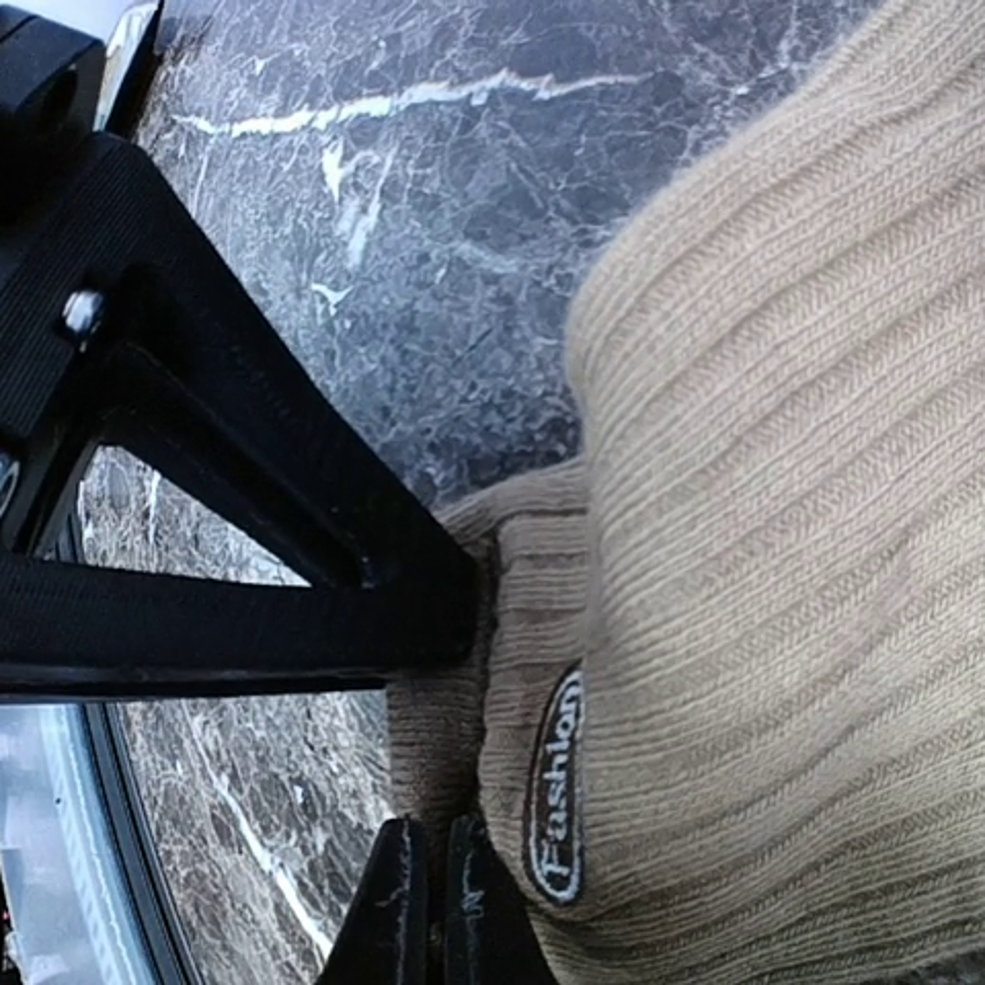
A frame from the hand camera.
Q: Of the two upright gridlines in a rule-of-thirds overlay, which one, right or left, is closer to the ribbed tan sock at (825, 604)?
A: right
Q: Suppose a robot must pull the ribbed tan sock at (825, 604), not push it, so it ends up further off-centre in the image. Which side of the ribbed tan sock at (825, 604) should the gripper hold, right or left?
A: right
